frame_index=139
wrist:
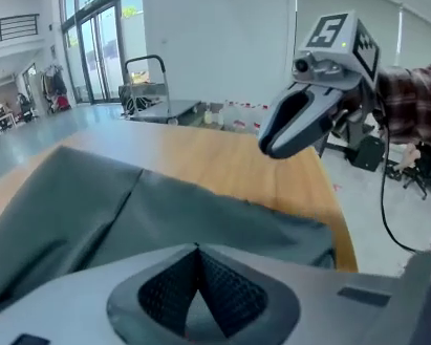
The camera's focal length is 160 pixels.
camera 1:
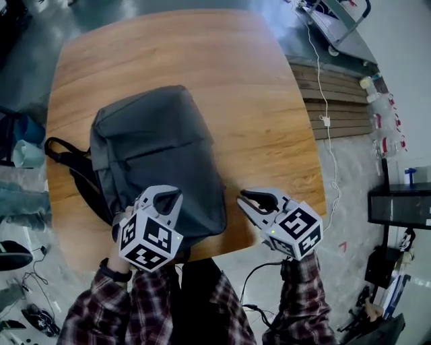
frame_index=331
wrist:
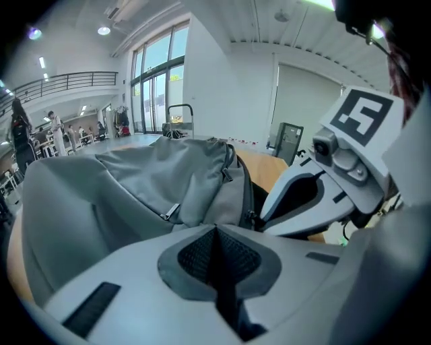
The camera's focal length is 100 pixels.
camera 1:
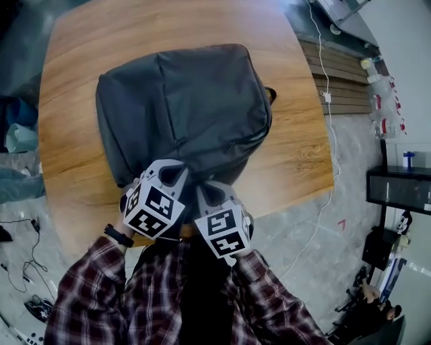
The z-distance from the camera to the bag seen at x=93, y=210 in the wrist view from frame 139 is 10in.
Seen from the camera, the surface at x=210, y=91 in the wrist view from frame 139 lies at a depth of 94in.
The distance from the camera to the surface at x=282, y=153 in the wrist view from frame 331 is 70in.
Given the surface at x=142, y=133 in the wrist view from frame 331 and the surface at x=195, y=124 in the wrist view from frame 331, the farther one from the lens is the surface at x=142, y=133 in the wrist view from frame 331.
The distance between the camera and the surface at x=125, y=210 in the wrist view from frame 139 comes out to 11in.
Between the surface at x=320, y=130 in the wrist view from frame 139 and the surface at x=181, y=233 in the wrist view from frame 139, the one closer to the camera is the surface at x=320, y=130 in the wrist view from frame 139.
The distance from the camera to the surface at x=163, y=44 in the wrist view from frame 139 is 82in.
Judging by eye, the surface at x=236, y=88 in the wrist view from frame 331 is 76in from the camera.
